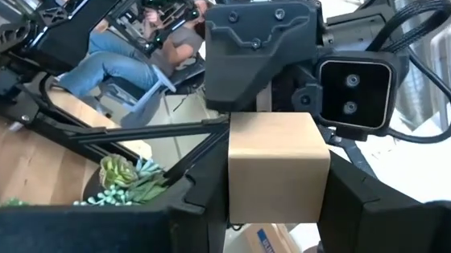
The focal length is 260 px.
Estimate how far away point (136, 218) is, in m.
0.04
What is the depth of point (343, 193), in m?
0.07
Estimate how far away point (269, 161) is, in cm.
8.5
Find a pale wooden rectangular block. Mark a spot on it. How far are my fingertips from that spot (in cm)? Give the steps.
Where the fingertips would meet: at (270, 156), depth ≈ 11.0 cm
Pale wooden rectangular block: at (279, 155), depth ≈ 8.5 cm
Forward = object depth − fingertip depth = 8.5 − 11.0 = -2.5 cm
Right of the fingertips ≈ 0.1 cm
Down from the fingertips ≈ -0.5 cm
Total distance = √(forward² + right² + down²) = √((-2.5)² + 0.1² + (-0.5)²) = 2.6 cm
